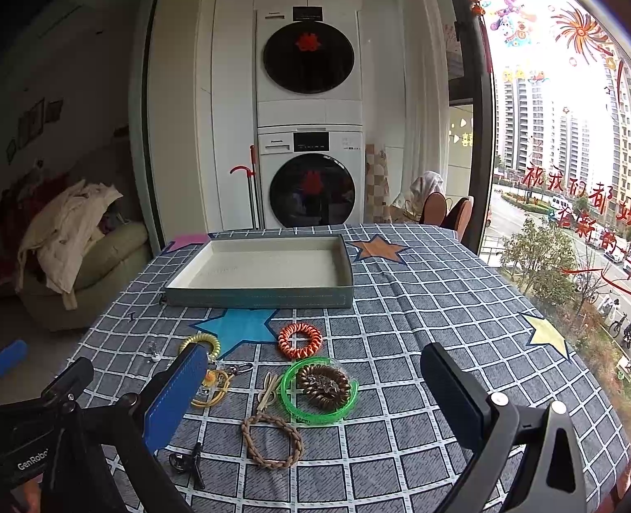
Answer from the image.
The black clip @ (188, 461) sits 0.142 meters from the camera.
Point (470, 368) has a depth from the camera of 0.232 meters.
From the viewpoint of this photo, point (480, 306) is 0.334 meters away.
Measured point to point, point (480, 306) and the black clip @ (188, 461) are 0.430 meters apart.
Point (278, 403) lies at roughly 0.212 meters from the camera.
